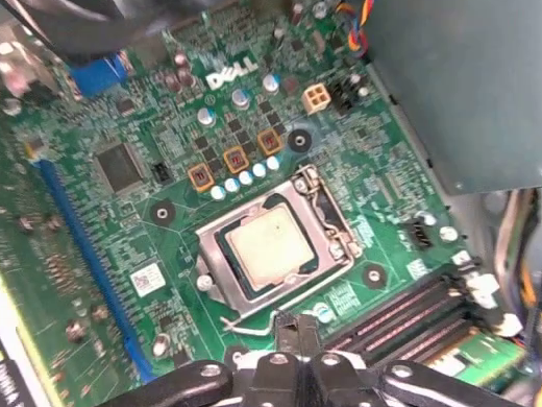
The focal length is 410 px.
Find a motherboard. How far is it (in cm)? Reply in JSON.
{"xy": [243, 181], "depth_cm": 19.3}
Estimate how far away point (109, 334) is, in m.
0.166
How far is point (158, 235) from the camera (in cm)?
19.4
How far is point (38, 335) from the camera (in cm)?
12.1
